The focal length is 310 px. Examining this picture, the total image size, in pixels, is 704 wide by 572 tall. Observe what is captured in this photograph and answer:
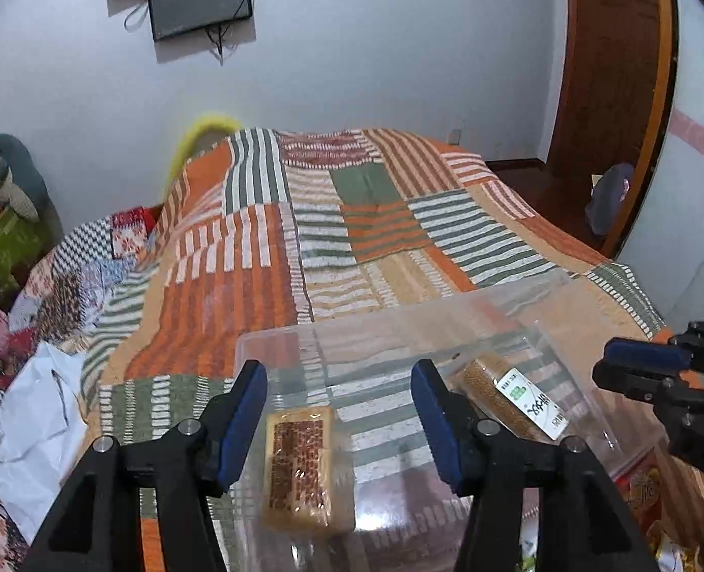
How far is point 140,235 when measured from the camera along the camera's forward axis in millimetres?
683

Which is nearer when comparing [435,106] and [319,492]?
[319,492]

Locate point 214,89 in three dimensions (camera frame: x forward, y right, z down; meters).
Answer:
(1.016, -0.562, -0.816)

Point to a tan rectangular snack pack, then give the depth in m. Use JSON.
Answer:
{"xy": [299, 467], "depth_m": 0.141}

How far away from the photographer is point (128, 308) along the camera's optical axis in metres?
0.345

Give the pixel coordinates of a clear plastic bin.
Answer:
(289, 345)

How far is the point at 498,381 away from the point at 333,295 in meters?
0.228

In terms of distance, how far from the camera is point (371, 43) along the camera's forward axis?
1093 mm

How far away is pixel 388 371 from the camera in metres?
0.247

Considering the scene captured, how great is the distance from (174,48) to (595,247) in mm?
2132

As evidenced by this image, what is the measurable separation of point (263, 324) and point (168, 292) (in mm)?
152

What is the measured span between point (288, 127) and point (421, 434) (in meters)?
1.385

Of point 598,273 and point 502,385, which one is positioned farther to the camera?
point 598,273

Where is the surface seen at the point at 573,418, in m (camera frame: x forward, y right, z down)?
(0.190, 0.180, 0.106)

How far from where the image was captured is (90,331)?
1.690 feet

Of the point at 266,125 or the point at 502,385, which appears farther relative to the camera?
the point at 266,125

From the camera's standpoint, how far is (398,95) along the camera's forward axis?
132.1 centimetres

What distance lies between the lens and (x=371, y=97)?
129.0 cm

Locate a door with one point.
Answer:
[610,76]

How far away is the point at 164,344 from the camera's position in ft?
0.915
